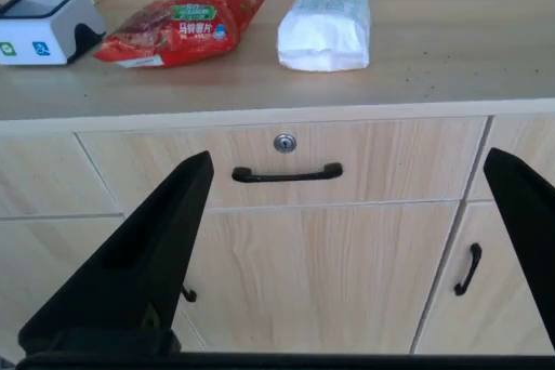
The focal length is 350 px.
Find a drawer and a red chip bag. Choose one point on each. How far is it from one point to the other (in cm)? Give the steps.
Drawer: at (405, 159), depth ≈ 39.7 cm
Red chip bag: at (186, 29), depth ≈ 39.0 cm
Difference in the image plane ≈ 28.5 cm
Depth difference = 39.7 − 39.0 = 0.7 cm
Total distance = √(difference in the image plane² + depth difference²) = √(28.5² + 0.7²) = 28.5 cm
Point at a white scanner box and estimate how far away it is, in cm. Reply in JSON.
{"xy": [47, 26], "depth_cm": 42.7}
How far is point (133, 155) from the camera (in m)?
0.37
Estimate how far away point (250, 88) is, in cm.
38.6
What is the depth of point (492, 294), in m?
0.65
